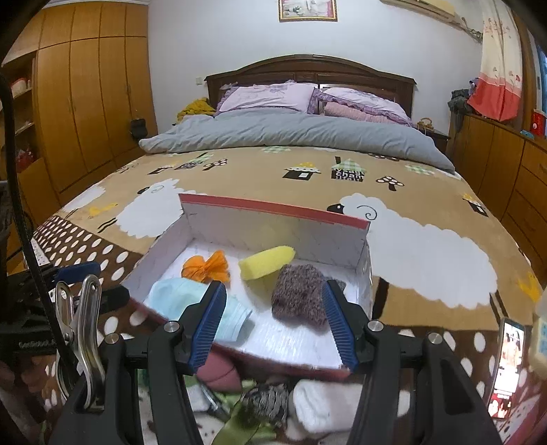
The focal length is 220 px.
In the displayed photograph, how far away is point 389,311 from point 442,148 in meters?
1.920

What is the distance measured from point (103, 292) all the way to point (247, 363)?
15.0 cm

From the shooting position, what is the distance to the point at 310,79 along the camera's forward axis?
5.627 ft

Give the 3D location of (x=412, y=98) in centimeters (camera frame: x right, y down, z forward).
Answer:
(134.5, -122.1, 150.1)

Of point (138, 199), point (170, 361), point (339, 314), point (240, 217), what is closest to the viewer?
point (170, 361)

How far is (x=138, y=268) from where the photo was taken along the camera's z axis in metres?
0.245

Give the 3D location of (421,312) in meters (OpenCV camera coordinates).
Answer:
(0.189, 0.113, 0.208)

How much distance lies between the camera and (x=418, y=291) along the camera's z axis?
23.7cm

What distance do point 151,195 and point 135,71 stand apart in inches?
98.29

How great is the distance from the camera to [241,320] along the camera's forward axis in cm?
20.3

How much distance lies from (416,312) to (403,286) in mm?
46

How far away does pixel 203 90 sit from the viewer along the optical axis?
80.22 inches

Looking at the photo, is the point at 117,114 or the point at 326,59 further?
the point at 117,114

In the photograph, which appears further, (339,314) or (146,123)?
(146,123)

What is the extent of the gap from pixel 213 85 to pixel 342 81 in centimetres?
135.0

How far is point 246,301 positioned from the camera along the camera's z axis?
25.2cm

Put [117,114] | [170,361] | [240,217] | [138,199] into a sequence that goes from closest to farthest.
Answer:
[170,361] → [240,217] → [138,199] → [117,114]

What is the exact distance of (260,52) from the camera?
1670 mm

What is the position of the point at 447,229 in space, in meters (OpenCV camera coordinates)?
(0.378, 0.011, 0.356)

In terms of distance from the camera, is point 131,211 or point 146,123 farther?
point 146,123

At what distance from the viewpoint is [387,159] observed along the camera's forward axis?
2.512 ft

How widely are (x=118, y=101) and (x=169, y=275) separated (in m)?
2.562

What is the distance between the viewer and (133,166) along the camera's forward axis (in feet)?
3.089
